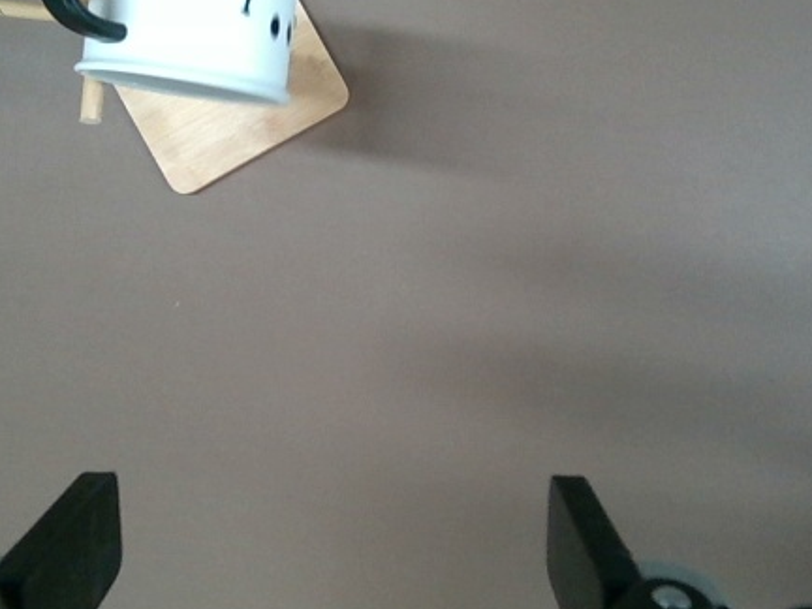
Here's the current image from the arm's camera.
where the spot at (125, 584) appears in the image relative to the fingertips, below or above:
Below.
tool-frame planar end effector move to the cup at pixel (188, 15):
6.6 cm to the left, 14.0 cm up.
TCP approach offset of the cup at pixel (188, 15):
13.8 cm.
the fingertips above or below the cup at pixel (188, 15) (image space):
Below.
